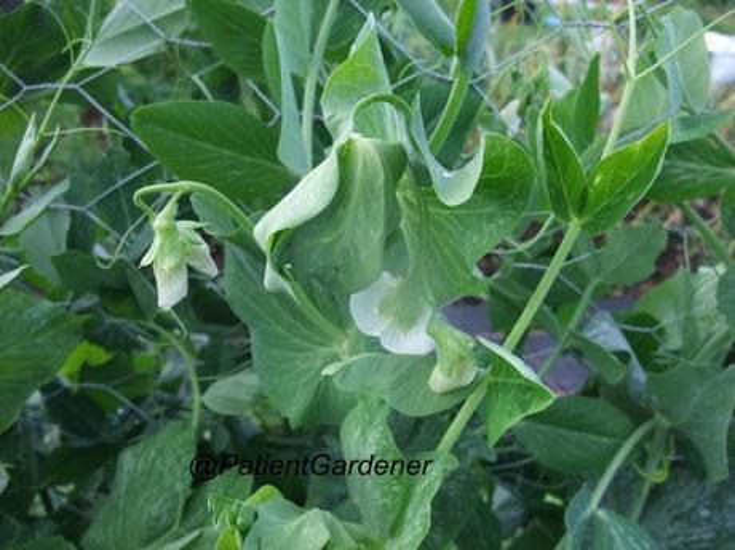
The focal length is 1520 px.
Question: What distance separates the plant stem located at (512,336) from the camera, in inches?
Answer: 15.7

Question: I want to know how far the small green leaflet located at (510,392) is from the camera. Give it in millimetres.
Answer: 376

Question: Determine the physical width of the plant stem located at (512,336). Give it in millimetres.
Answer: 3

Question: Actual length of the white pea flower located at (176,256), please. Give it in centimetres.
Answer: 2.5

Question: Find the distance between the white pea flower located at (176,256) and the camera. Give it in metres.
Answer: 0.376

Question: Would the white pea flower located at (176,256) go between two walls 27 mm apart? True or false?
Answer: true

